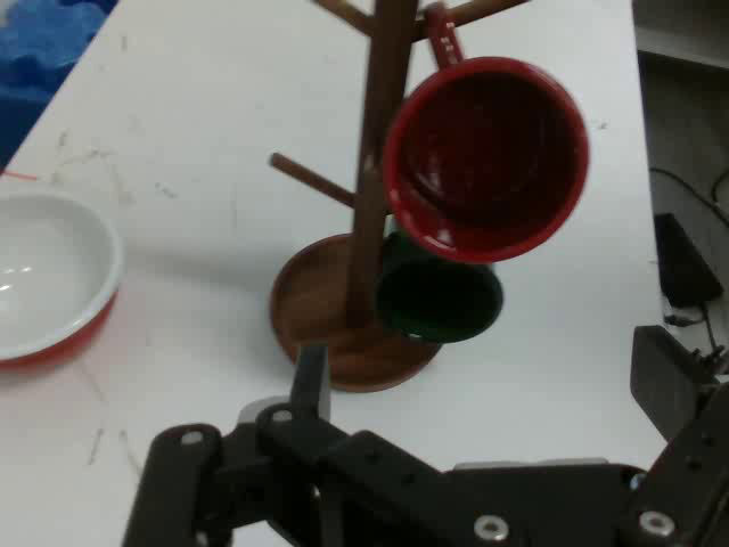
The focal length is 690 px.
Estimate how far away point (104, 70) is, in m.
0.68
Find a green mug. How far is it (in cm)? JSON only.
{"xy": [434, 299], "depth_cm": 49.9}
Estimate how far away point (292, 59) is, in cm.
72.2
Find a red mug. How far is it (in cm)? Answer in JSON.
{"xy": [486, 158], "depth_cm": 40.4}
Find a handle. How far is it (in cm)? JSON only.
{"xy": [439, 23], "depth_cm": 32.8}
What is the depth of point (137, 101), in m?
0.66
